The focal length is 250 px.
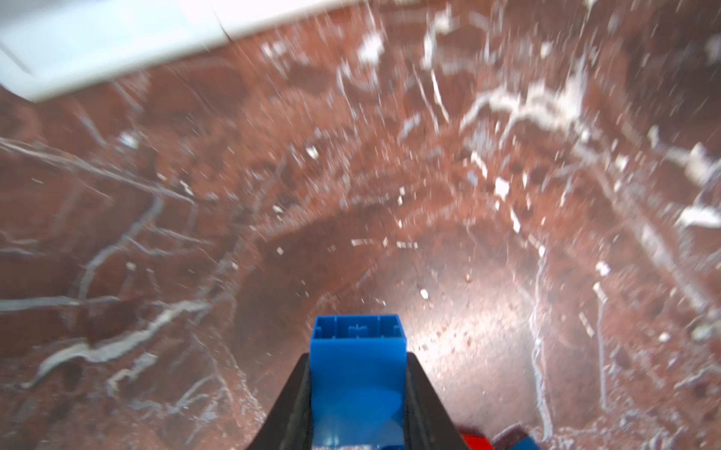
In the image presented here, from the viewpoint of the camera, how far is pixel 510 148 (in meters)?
0.17

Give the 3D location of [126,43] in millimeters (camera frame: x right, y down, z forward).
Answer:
(-127, -92, 138)

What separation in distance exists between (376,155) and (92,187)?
0.19 meters

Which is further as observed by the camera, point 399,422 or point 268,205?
point 268,205

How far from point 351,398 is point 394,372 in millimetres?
16

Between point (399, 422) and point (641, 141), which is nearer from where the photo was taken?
point (399, 422)

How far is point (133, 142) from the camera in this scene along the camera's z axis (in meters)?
0.17

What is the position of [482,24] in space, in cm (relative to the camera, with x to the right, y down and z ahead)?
(8.5, -12.8, 17.4)

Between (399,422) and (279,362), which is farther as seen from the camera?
(279,362)

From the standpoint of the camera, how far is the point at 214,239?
0.549ft

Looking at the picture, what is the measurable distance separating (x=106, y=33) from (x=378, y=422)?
0.22 m

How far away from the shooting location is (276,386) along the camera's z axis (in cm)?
16.3

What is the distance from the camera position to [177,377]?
16.3 cm

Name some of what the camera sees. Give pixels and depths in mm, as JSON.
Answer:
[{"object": "blue brick", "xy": [357, 335], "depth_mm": 88}]

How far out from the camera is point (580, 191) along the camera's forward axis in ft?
0.55

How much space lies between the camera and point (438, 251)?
0.547 feet

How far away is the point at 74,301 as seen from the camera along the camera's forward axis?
6.51 inches
